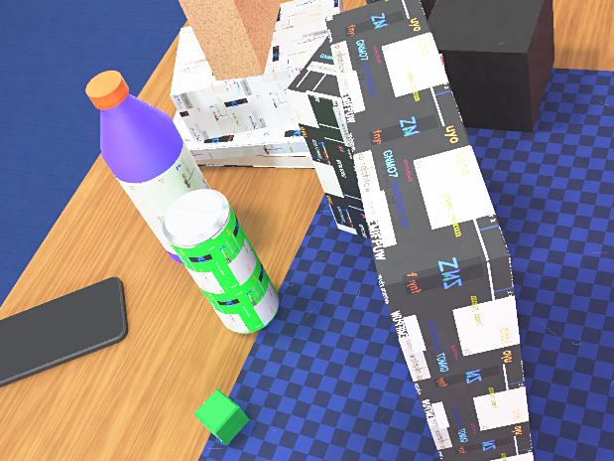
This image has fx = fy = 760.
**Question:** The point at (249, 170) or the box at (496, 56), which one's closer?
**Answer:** Should be the box at (496, 56).

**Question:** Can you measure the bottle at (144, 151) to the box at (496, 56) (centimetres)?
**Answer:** Estimated: 30.1 cm.

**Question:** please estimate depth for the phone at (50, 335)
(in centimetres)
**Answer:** 69.6 cm from the camera.

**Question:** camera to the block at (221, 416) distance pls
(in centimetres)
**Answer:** 57.4 cm.

